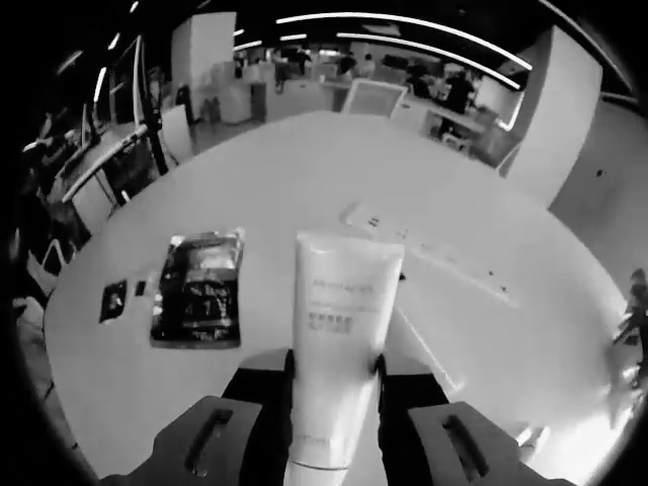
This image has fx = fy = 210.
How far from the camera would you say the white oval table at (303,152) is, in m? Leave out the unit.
0.448

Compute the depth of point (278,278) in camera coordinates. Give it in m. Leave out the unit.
0.230

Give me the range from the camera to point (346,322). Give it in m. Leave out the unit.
0.094

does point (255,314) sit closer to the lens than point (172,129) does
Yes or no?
yes

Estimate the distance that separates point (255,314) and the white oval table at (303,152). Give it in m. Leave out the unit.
0.383

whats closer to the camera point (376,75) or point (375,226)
point (375,226)

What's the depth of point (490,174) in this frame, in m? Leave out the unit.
0.568

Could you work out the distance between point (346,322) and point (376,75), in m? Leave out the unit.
4.208

